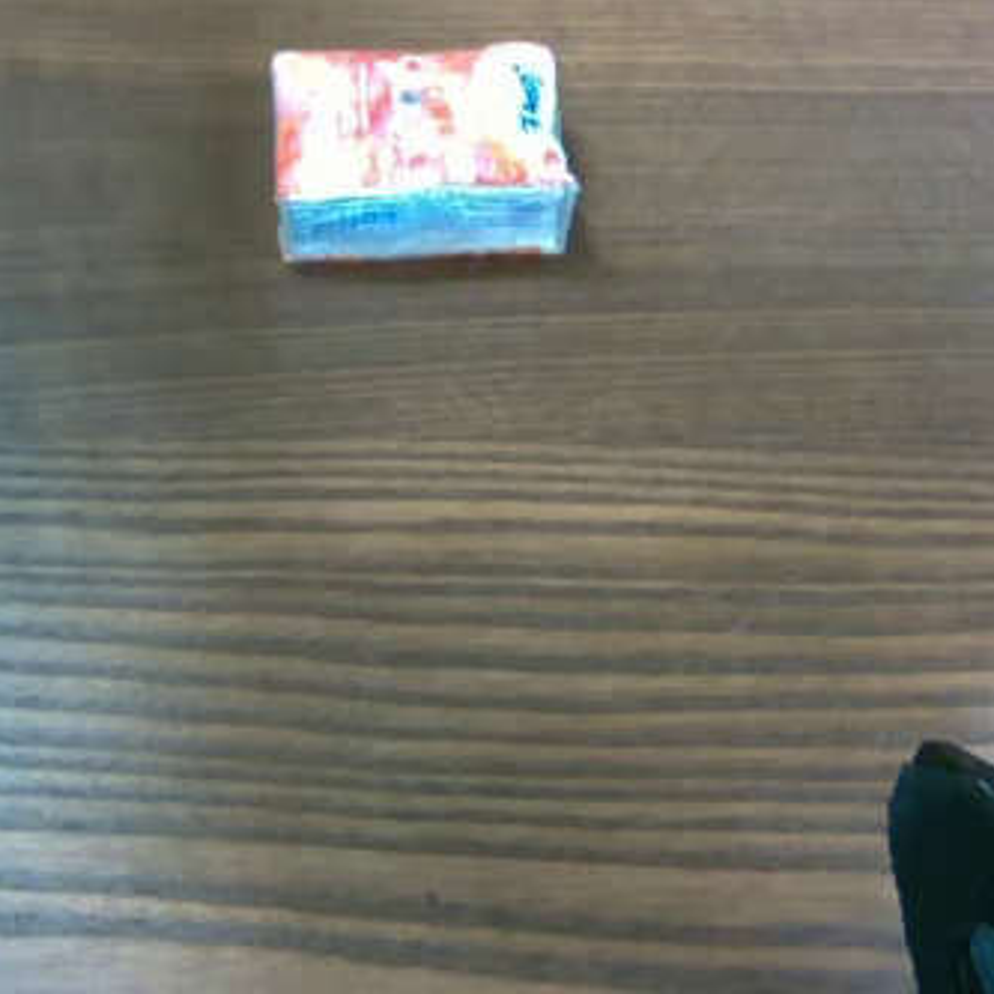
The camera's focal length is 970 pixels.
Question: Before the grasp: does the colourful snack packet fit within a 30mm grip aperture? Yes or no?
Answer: No

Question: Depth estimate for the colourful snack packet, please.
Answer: About 238mm.

